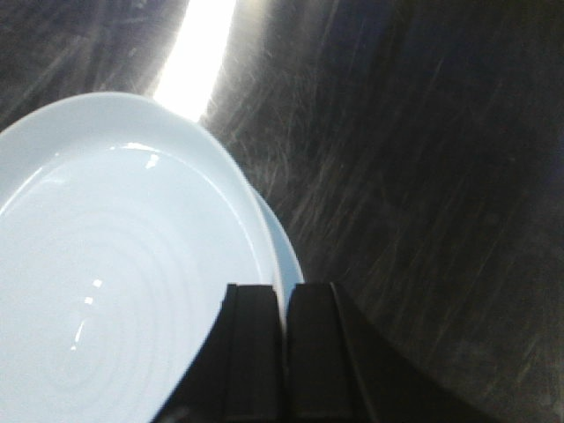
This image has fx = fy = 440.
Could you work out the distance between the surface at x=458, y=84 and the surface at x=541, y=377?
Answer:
0.14 m
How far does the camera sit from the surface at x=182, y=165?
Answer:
0.19 m
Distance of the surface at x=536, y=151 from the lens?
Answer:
0.21 m
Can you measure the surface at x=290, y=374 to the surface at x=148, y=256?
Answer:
0.12 m
